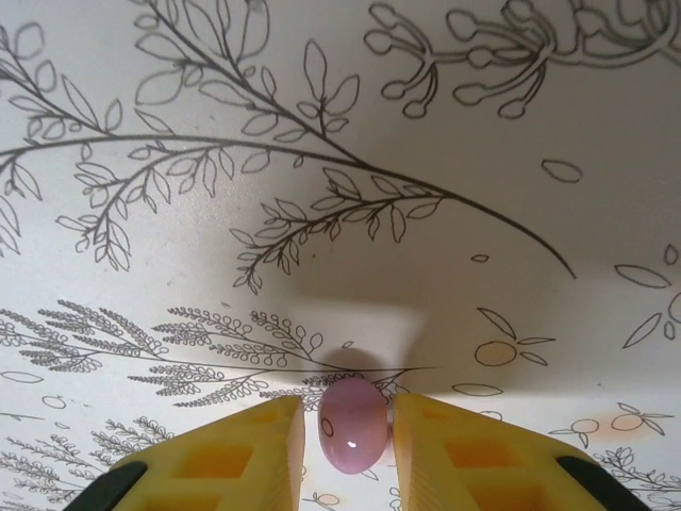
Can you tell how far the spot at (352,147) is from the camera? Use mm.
~65 millimeters
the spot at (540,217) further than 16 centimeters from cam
Nope
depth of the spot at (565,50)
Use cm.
~5.5 centimeters
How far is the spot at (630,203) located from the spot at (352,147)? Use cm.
~4.5 centimeters
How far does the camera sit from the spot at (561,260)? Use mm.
~73 millimeters
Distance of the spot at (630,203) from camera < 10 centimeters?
Yep
